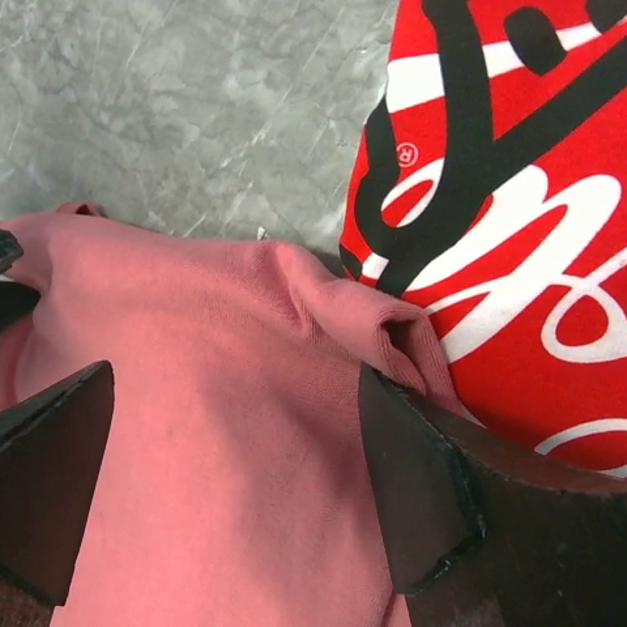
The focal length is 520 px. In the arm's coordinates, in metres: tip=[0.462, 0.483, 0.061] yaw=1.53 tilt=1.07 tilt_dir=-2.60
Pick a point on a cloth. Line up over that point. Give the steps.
Cloth: at (234, 516)
Spot straight below the gripper: (286, 365)
Gap right in the picture ≈ -0.021 m
Gap up in the picture ≈ -0.055 m
Picture right, in the arm's axes = (cos(yaw), sin(yaw)) = (cos(1.53), sin(1.53)) = (0.041, 0.999)
Picture up, in the arm's axes = (-sin(yaw), cos(yaw)) = (-0.999, 0.041)
Move = gap right × picture right + gap up × picture up = -0.021 × (0.041, 0.999) + (-0.055) × (-0.999, 0.041) = (0.054, -0.023) m
Goal = tip + move = (0.462, 0.483) + (0.054, -0.023) = (0.516, 0.460) m
Distance to move = √(0.054² + (-0.023)²) = 0.059 m
Lined up to begin with (within 0.02 m)? 0.059 ≥ 0.02, so no
